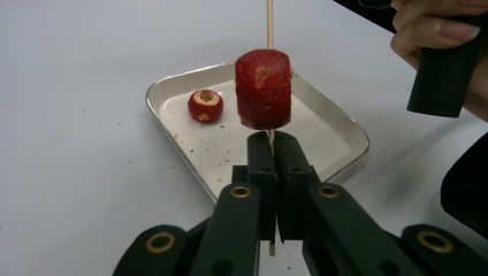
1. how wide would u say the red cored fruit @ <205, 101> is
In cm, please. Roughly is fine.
It measures about 3 cm.
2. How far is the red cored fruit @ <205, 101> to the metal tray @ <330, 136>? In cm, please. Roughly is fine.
Around 12 cm.
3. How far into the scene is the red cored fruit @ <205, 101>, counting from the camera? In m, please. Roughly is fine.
About 0.20 m.
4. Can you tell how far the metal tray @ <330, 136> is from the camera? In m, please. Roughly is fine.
It's roughly 0.23 m from the lens.
